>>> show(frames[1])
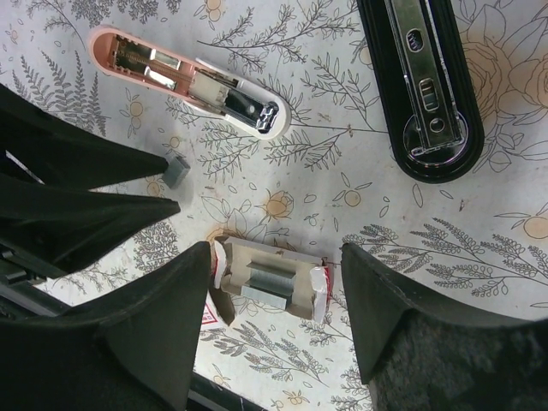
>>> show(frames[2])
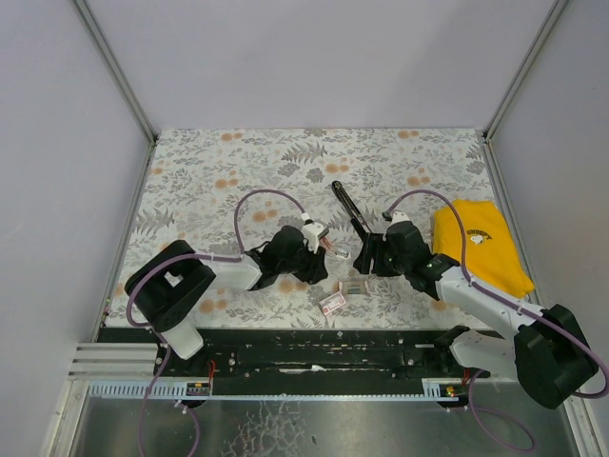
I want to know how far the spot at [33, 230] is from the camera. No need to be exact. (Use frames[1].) Roughly 18 cm.
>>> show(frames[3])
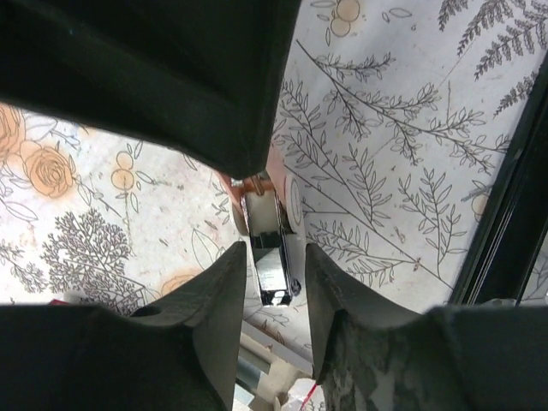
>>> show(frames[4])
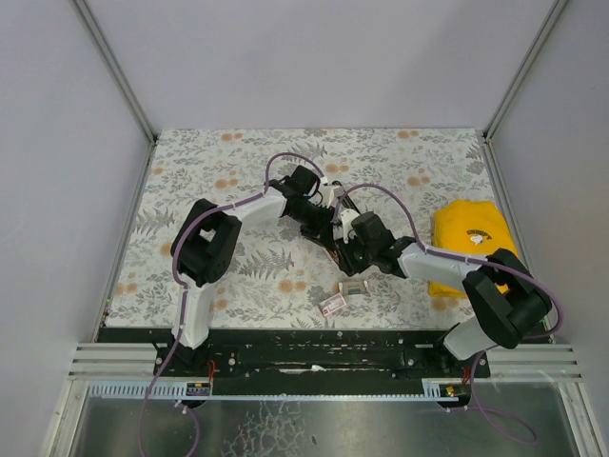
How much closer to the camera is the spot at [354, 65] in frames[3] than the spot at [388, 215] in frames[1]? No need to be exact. 4 cm.
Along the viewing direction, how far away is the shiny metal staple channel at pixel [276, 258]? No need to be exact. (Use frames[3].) Roughly 15 cm.
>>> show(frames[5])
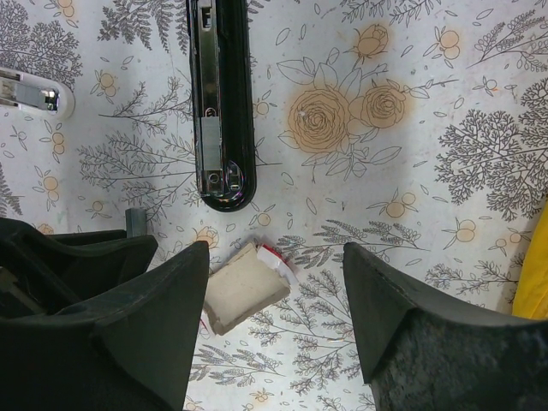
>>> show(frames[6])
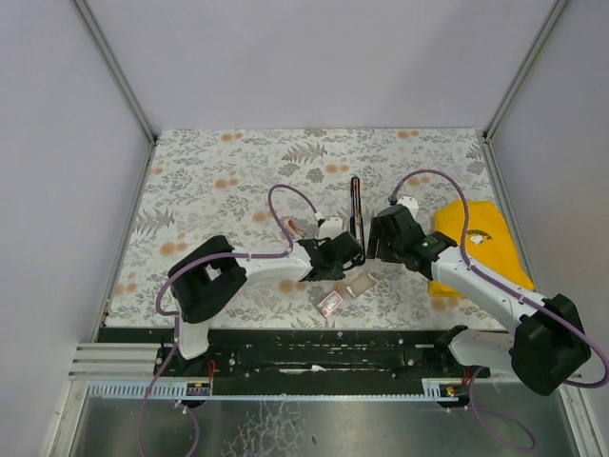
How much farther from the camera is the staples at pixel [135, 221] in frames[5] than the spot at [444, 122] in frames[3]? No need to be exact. 10 cm.
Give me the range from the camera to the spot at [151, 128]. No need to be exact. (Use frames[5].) Roughly 24 cm.
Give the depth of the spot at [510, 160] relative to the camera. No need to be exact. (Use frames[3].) Roughly 14 cm.
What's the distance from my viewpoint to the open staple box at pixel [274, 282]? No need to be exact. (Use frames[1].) Roughly 22 cm.
